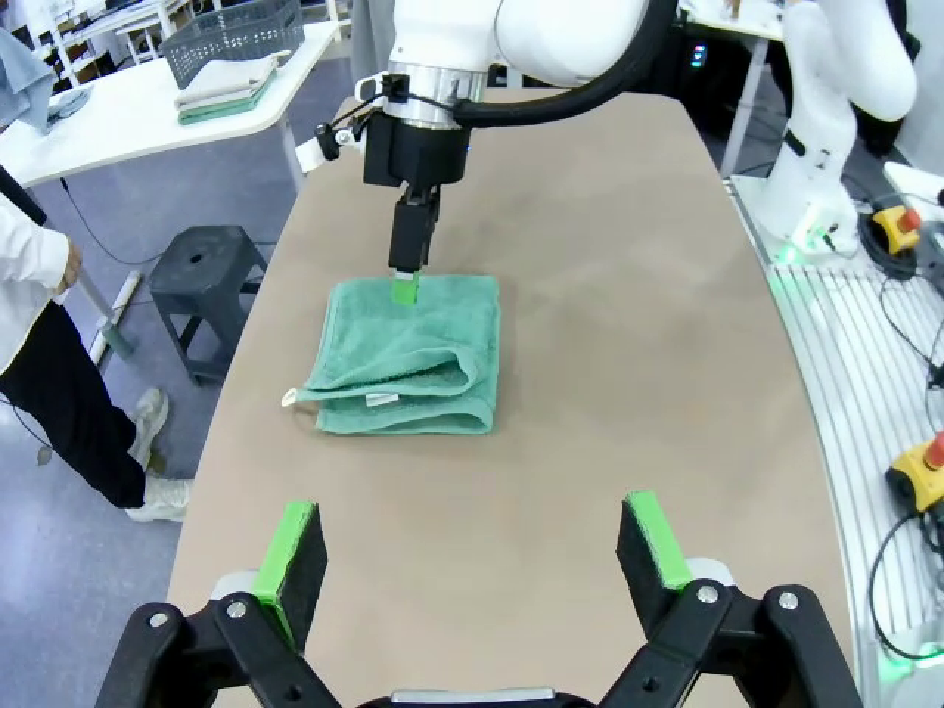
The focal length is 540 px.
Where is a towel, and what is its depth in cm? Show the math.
Pixel: (401, 369)
Endpoints: (317, 354), (497, 354)
Apparent size = 497 - 317 = 180 px
Real size: about 17.9 cm
Distance = focal length * real size / apparent size = 540 * 17.9 / 180 = 53.7 cm
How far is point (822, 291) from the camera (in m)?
0.74
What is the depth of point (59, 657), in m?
1.08
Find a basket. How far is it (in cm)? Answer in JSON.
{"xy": [254, 30], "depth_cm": 91.0}
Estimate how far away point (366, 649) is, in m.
0.37
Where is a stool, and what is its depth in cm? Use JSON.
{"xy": [198, 279], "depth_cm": 129.9}
